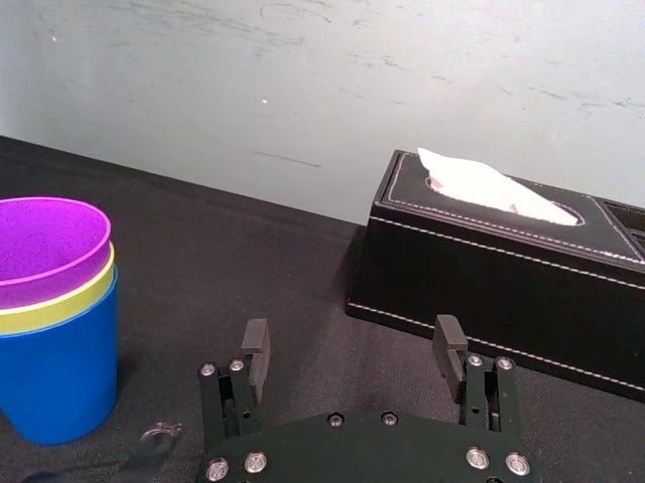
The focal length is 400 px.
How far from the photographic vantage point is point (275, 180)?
0.714 meters

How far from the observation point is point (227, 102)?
0.664m

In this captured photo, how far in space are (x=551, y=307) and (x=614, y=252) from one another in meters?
0.050

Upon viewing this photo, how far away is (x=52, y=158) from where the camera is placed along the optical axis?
0.445 m

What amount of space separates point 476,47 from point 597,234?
1.252ft

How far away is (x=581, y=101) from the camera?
0.536 metres

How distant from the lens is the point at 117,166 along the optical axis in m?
0.450

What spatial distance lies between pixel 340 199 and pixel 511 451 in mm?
606

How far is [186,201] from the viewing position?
1.338 ft

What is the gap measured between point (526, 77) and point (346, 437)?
57.6 centimetres

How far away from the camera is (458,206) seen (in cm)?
26.5

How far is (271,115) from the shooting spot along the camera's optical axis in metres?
0.655

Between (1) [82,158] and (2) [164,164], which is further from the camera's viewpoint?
(2) [164,164]

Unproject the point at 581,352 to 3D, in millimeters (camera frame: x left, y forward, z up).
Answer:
(-171, 264, -71)

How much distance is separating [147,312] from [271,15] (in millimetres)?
500

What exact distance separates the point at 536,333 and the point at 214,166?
0.619 meters

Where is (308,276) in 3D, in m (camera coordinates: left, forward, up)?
(0.015, 0.333, -0.024)

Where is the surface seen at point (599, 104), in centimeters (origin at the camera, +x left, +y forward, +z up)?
(-37.0, 53.3, 19.5)

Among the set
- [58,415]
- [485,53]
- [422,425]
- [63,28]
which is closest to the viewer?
[422,425]

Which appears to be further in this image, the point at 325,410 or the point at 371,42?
the point at 371,42

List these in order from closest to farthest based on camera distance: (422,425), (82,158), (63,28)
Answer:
(422,425)
(82,158)
(63,28)

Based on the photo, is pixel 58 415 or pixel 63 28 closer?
pixel 58 415

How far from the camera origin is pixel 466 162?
0.298m
